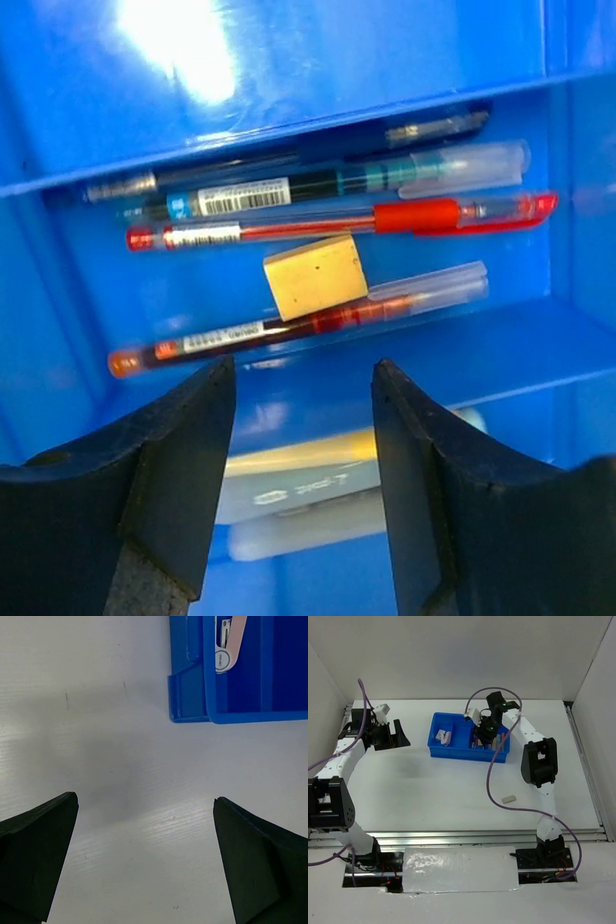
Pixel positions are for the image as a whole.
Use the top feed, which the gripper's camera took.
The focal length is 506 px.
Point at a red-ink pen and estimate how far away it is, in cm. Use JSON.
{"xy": [285, 327], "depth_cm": 18.3}
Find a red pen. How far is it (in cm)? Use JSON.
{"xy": [335, 226], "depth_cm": 17.4}
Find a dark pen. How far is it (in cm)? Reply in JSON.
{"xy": [324, 186], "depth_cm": 16.6}
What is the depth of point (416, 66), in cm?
16.4
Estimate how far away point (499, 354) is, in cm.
16.9
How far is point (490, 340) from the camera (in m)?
0.178
